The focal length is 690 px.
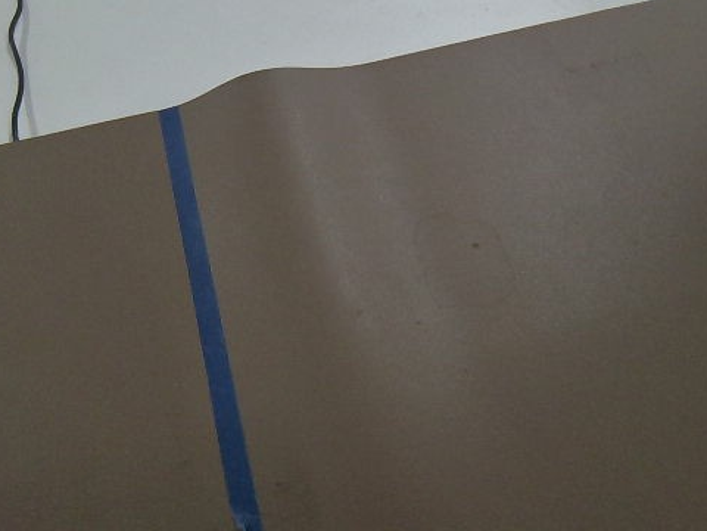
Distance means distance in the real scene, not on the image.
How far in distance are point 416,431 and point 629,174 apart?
0.524 feet

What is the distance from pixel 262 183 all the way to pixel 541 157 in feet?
0.439

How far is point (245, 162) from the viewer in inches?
12.98

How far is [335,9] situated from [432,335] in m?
0.326

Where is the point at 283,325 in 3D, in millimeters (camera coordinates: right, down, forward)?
(-30, 25, 292)

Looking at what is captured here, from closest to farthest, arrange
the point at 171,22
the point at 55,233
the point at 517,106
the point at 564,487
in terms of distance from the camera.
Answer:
the point at 564,487, the point at 55,233, the point at 517,106, the point at 171,22

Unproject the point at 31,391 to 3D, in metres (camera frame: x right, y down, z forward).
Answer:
(-0.131, 0.051, 0.282)

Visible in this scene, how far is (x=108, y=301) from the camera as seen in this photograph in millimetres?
299

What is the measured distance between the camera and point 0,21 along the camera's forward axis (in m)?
0.523

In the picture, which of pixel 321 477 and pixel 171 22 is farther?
pixel 171 22

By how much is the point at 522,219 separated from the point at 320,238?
93mm

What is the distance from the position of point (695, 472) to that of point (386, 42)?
0.360m

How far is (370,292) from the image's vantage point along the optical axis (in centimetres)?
29.8

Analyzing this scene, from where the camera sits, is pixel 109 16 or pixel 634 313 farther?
pixel 109 16

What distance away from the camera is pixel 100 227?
0.316m

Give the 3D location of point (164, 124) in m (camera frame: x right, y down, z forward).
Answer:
(-0.094, -0.070, 0.342)

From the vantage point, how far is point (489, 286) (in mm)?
298

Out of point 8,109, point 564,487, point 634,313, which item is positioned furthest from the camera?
point 8,109

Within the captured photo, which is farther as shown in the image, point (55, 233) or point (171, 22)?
point (171, 22)

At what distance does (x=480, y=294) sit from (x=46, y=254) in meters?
0.195

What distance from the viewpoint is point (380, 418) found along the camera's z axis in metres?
0.273

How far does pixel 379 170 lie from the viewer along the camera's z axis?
32.7cm

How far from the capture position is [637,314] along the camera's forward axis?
0.290 meters
